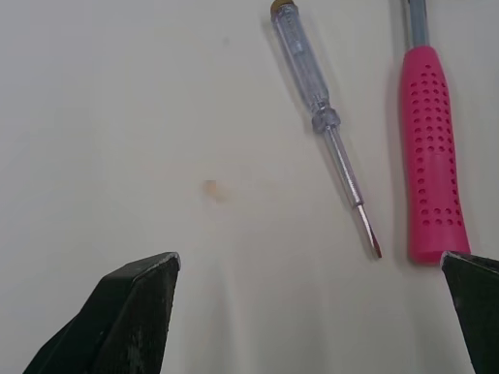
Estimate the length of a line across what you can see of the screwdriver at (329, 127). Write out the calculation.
Physical span ≈ 1.1 cm
Opposite edges: (317, 132), (339, 124)
Apparent span = sqrt((339 - 317)^2 + (132 - 124)^2) = 23 px
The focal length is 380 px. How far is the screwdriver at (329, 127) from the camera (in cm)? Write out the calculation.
Distance = focal length * physical span / apparent span = 380 * 1.1 / 23 = 18.2 cm
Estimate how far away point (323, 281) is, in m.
0.16
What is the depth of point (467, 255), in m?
0.10
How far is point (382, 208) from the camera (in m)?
0.17
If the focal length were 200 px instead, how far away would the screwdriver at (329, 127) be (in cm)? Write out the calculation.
Distance = focal length * physical span / apparent span = 200 * 1.1 / 23 = 9.6 cm
